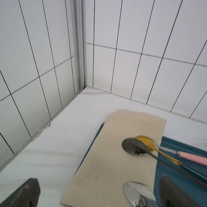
The left-right offset of the beige folded cloth at pixel (113,153) with respect to the end effector is 4.3 cm right.
The distance from the camera to the beige folded cloth at pixel (113,153) is 26.9 cm.
